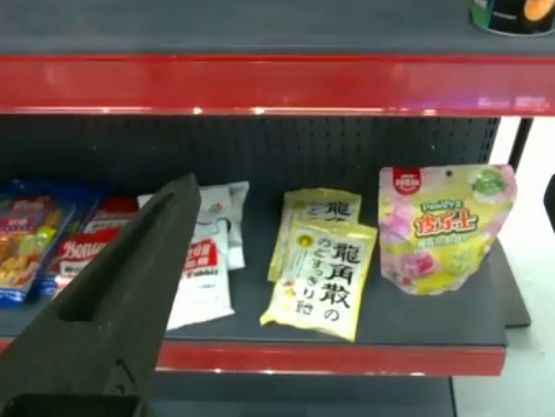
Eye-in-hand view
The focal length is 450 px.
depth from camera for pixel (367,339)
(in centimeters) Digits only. 59.6
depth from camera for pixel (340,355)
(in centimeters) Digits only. 60.4
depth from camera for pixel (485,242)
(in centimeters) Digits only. 58.2
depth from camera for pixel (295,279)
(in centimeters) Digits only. 65.0
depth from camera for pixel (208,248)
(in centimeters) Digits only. 68.1
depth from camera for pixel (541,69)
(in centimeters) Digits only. 28.0
